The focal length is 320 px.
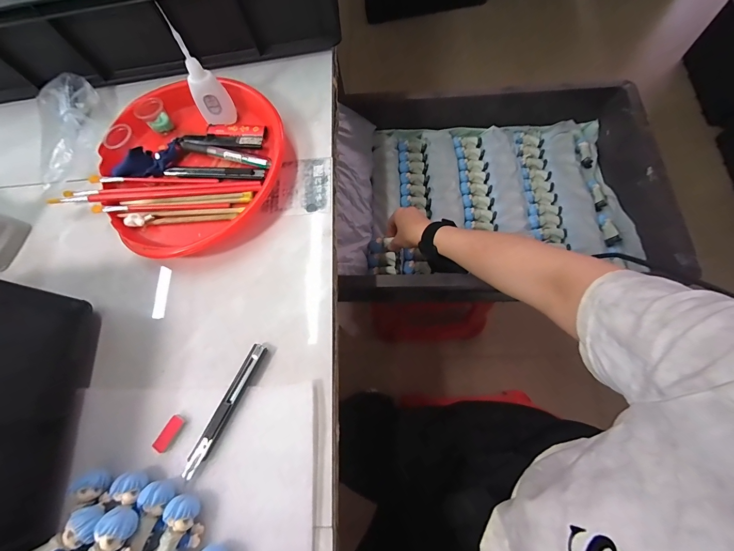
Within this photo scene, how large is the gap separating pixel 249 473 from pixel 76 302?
0.268m

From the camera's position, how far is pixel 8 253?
0.398 m

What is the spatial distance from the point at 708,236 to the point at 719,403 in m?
1.494

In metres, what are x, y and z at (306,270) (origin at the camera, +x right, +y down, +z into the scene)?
(-0.070, -0.006, 0.363)

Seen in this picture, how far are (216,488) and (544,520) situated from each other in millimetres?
282

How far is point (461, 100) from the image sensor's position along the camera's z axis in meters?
0.654

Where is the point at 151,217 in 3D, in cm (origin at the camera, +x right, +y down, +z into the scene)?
(-26.5, -7.2, 38.9)

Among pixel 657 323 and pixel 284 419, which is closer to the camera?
pixel 657 323

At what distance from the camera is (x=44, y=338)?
31.5 cm

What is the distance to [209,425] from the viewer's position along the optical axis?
1.019 ft

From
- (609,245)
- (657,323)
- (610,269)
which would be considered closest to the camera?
(657,323)

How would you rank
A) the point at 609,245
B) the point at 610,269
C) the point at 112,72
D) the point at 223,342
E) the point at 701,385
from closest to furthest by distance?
1. the point at 701,385
2. the point at 610,269
3. the point at 223,342
4. the point at 112,72
5. the point at 609,245

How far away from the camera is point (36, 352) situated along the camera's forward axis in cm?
30.8

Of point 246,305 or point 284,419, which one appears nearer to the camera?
point 284,419

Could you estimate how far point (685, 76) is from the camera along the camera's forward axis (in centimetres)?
124.5

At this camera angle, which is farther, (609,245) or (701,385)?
(609,245)

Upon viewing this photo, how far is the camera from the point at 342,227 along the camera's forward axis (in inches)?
21.93

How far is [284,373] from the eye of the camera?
12.99 inches

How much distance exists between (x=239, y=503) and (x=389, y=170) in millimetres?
594

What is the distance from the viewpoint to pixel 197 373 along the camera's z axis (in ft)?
1.098

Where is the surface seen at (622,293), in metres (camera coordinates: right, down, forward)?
(0.202, 0.014, 0.249)

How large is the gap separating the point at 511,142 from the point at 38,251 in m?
0.808

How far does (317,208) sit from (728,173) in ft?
5.011
